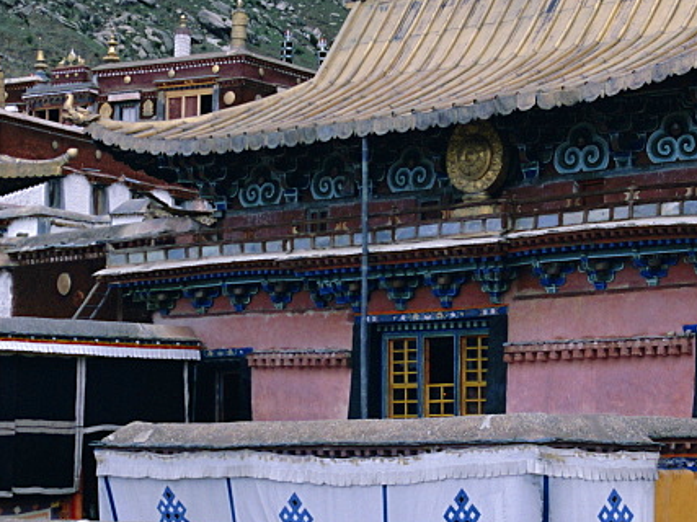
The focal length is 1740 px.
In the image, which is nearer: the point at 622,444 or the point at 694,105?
the point at 622,444

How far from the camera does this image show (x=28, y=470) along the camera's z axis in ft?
74.0

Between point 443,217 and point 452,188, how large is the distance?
0.50 metres

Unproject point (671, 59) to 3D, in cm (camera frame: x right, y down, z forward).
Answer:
(358, -223, 1938)

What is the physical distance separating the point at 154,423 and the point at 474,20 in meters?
7.66

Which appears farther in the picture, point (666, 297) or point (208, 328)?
point (208, 328)

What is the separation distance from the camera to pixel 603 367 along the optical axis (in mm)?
20633

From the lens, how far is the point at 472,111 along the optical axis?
829 inches

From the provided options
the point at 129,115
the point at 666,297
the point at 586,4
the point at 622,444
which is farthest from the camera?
the point at 129,115

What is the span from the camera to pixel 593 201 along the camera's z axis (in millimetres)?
20599

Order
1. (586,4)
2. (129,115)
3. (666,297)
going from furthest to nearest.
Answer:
(129,115) > (586,4) > (666,297)

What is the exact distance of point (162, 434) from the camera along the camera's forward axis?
66.8 ft

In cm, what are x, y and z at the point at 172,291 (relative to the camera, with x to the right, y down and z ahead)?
(-259, 44, 2545)

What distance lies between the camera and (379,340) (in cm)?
2297

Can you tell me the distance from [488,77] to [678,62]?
4093 mm

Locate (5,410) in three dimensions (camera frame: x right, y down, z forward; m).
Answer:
(-4.40, 1.92, 22.26)

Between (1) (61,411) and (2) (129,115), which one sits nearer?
(1) (61,411)

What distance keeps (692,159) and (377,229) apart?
4.21 meters

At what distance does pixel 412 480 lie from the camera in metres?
17.8

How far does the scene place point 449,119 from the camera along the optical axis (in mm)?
21279

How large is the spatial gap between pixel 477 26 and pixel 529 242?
17.6 feet

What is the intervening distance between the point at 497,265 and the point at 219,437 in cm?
424

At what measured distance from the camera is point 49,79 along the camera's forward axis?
198 ft
